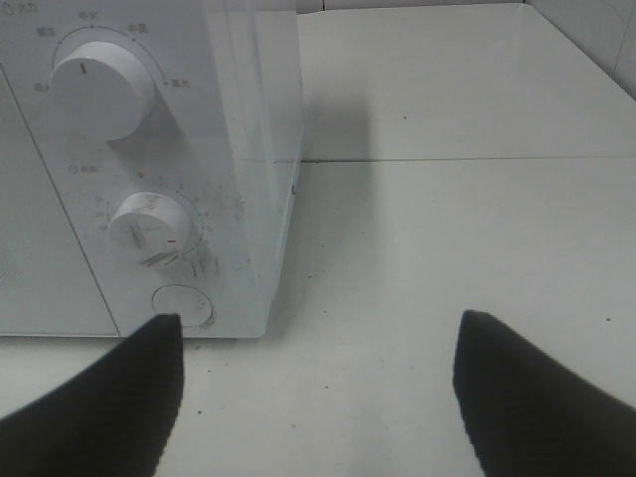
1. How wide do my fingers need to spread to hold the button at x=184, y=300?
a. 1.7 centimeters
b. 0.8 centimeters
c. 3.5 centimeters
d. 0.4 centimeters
c. 3.5 centimeters
